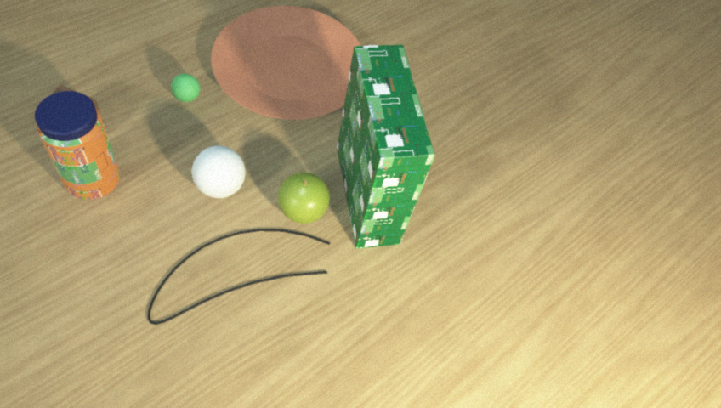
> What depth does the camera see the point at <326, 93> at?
~0.934 metres
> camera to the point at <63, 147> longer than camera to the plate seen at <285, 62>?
nope
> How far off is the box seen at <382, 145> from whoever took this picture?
~0.654 metres
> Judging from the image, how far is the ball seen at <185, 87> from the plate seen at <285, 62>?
~0.164 metres
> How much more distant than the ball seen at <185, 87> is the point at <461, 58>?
~0.149 metres
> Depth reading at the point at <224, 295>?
~0.759 metres
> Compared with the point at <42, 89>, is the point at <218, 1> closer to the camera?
nope
